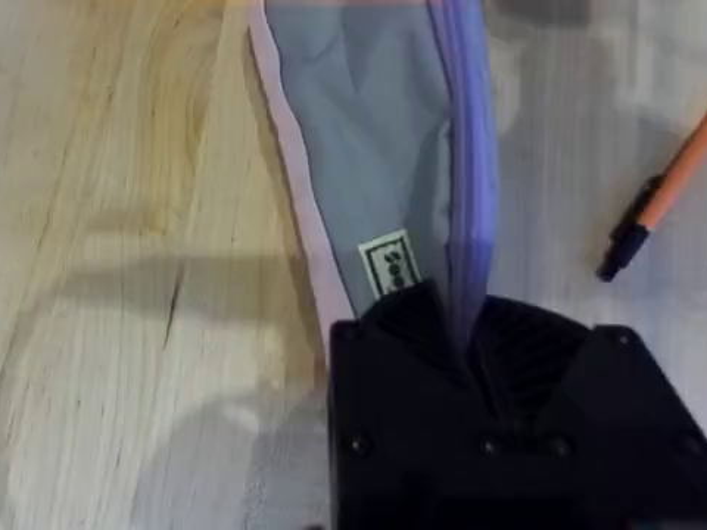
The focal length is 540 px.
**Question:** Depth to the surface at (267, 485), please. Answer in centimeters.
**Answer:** about 24.0 cm

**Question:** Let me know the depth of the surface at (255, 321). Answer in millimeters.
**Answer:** about 253 mm

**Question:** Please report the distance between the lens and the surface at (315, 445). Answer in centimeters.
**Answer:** about 24.7 cm

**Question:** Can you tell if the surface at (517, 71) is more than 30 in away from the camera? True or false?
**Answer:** false

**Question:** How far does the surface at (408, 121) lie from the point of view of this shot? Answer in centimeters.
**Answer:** about 20.9 cm

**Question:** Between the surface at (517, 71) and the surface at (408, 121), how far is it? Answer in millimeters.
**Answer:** about 125 mm

